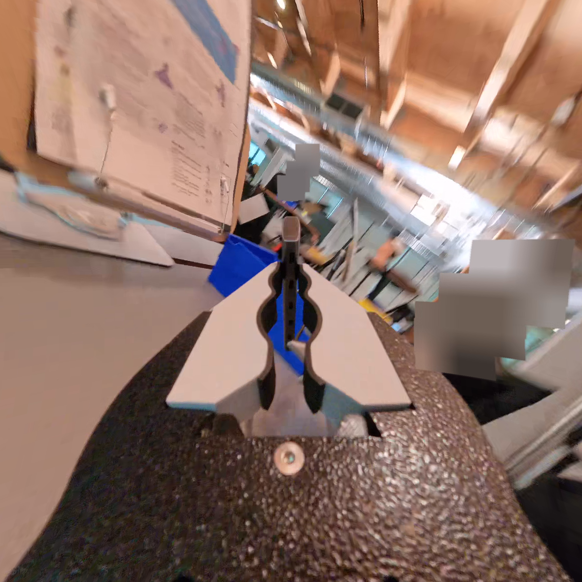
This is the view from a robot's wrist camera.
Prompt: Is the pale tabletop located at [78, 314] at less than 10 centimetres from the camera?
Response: no

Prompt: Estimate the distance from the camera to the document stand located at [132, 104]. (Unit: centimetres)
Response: ~25.8 centimetres

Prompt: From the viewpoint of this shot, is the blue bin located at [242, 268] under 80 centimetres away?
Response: yes

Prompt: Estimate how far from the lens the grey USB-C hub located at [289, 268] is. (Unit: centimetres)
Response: ~13.4 centimetres

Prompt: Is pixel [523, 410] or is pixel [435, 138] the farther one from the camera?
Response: pixel [435, 138]

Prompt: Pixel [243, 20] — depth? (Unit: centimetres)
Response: ~40.8 centimetres

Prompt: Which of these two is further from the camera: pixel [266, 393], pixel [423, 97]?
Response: pixel [423, 97]

